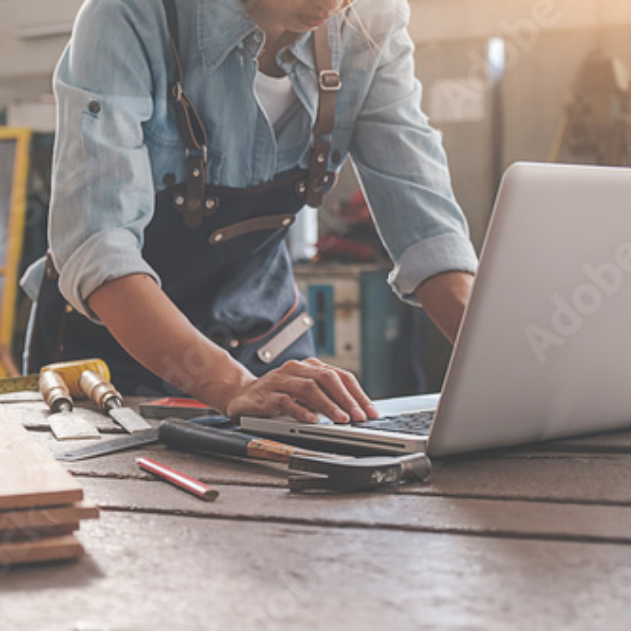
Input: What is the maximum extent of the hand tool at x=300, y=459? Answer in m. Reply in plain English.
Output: Measured end to end, the hand tool at x=300, y=459 is approximately 0.30 meters.
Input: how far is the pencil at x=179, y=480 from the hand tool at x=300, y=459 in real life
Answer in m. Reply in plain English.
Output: Going straight from the hand tool at x=300, y=459 to the pencil at x=179, y=480 covers 0.14 meters.
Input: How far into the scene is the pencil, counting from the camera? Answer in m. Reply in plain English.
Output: The distance from the camera to the pencil is 1.64 meters.
